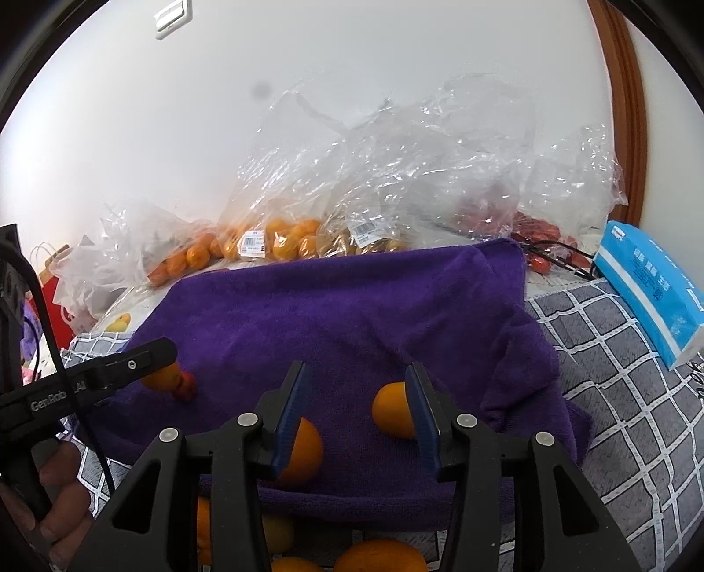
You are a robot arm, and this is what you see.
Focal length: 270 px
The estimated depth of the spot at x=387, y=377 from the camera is seventeen centimetres.
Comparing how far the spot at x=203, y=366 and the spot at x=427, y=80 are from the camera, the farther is the spot at x=427, y=80.
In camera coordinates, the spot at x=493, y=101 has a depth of fifteen centimetres.
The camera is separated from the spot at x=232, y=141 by thirty-five centimetres.
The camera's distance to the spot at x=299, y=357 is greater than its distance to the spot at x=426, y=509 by twelve centimetres.
